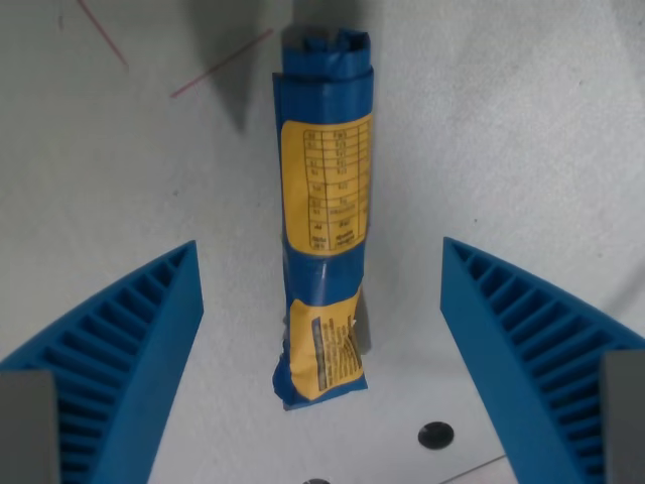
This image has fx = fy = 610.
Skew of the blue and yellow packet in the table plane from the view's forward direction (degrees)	3
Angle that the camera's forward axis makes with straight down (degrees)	26
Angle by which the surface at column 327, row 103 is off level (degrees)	7
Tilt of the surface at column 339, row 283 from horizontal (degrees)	24
